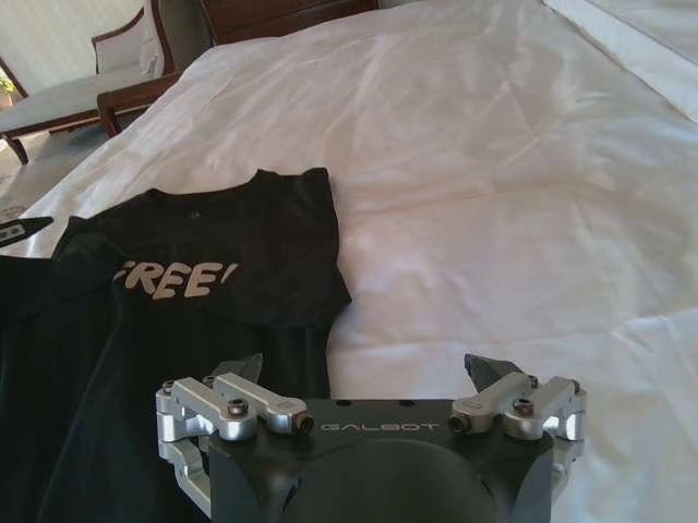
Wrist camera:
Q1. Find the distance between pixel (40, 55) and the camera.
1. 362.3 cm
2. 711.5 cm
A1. 1

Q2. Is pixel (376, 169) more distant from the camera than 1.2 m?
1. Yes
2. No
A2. 2

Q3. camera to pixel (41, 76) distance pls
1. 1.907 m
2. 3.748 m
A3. 2

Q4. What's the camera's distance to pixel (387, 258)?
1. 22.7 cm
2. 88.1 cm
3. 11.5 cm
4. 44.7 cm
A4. 4

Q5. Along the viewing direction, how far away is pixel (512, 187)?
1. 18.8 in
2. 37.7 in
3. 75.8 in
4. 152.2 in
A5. 1

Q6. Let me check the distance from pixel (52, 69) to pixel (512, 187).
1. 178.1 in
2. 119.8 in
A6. 1

